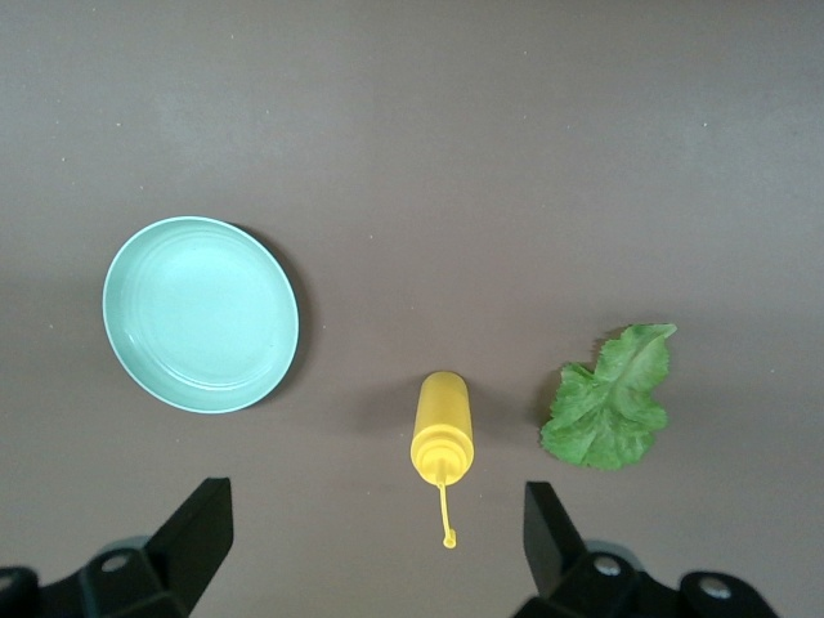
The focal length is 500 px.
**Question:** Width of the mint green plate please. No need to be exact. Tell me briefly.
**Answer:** Around 19 centimetres, I'd say.

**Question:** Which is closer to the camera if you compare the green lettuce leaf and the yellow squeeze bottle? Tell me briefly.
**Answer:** The yellow squeeze bottle, by the look of it.

